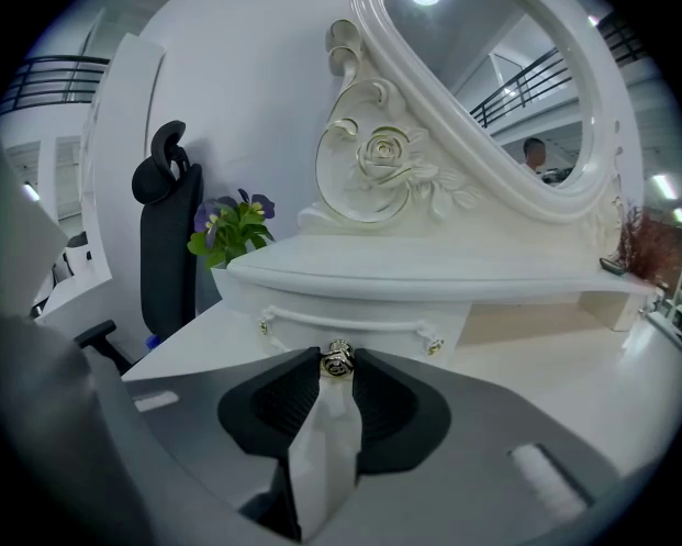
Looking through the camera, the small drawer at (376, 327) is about 0.11 m away.
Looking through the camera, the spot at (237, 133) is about 0.27 m away.
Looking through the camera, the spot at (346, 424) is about 0.09 m away.
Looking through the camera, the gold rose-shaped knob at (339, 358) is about 0.10 m away.
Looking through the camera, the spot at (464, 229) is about 0.18 m away.
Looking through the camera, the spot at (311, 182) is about 0.27 m away.
